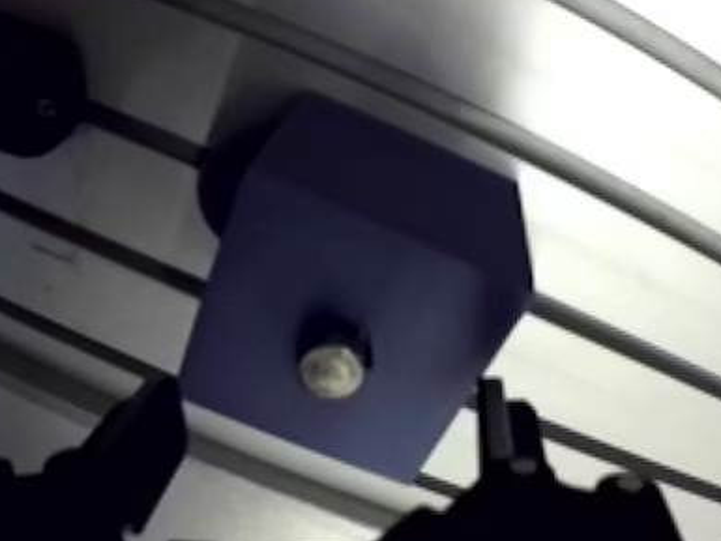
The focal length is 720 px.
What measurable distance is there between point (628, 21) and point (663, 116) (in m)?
0.033

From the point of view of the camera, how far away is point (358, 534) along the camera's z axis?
1.017 feet

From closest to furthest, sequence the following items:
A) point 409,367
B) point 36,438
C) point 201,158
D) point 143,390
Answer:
point 143,390
point 409,367
point 201,158
point 36,438

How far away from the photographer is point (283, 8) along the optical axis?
0.211m

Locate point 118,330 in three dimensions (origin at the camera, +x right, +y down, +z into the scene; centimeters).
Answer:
(-9.9, 2.3, 28.0)

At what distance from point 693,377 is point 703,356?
0.60 inches

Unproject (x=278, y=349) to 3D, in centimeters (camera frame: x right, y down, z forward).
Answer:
(-2.2, 2.0, 18.7)

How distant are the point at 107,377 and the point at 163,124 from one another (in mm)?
122

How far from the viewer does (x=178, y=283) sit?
269 mm

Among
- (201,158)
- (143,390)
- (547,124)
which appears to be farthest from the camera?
(201,158)

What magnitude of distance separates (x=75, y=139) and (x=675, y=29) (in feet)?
0.669

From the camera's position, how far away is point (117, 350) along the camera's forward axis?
297 mm

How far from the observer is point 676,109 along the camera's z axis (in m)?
0.208

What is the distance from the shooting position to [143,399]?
6.06 inches

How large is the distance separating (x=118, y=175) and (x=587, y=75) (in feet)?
0.532

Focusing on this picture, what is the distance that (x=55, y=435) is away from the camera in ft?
0.985

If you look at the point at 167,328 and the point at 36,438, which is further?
the point at 36,438

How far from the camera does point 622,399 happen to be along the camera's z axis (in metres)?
0.265

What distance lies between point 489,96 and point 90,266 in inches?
6.39

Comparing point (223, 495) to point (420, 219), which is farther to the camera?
point (223, 495)

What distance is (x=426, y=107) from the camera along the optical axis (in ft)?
0.738

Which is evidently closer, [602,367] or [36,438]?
[602,367]

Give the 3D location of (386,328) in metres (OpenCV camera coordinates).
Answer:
(0.007, 0.015, 0.180)
